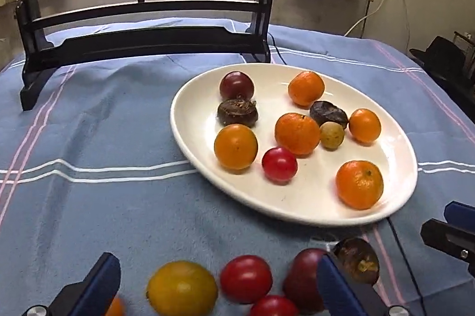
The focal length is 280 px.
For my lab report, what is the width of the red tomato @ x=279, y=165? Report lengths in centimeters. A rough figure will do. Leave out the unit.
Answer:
3
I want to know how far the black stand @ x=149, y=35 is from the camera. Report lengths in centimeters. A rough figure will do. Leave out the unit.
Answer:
35
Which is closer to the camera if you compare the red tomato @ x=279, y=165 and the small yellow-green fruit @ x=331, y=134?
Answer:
red tomato
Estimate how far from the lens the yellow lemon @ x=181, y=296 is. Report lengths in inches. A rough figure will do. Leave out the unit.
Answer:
6
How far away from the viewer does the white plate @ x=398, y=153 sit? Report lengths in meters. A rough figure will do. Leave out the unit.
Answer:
0.26
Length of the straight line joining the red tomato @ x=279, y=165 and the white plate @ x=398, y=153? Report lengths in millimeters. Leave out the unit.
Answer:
152
